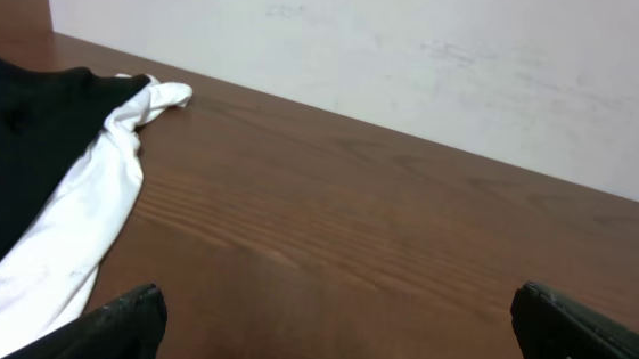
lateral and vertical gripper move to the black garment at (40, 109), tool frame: 31.2 cm left, then 3.8 cm down
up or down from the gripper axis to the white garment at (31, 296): down
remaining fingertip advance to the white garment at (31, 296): 10.4 cm
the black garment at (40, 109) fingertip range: 43.3 cm
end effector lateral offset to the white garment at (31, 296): 19.8 cm left
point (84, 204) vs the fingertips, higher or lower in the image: higher
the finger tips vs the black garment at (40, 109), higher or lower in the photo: lower
